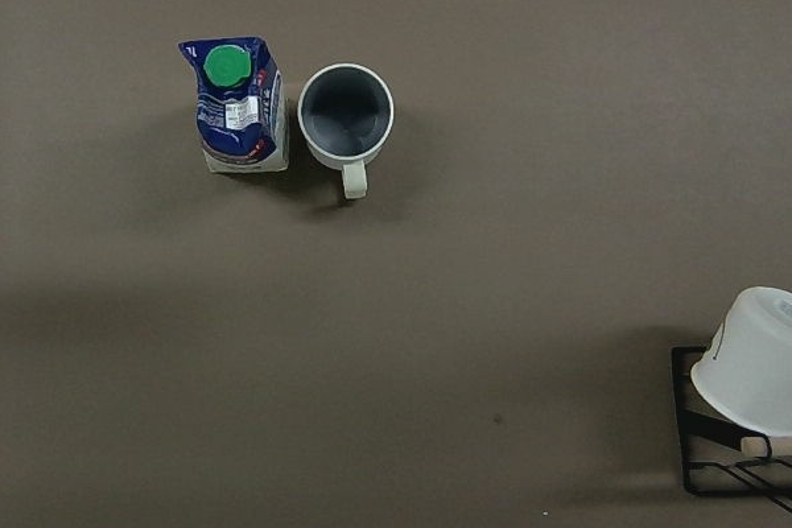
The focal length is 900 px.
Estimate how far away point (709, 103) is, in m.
0.868
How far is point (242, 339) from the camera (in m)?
0.842
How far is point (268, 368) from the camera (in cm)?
84.2
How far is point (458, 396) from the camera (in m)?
0.838
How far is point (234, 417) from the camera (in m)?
0.836
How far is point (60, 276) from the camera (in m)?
0.849
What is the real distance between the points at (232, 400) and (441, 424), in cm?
19.4
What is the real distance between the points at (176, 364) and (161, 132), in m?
0.220
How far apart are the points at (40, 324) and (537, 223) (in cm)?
47.5
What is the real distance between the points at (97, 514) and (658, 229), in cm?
58.0
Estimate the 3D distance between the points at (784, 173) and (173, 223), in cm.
57.7
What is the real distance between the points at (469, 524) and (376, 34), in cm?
46.5
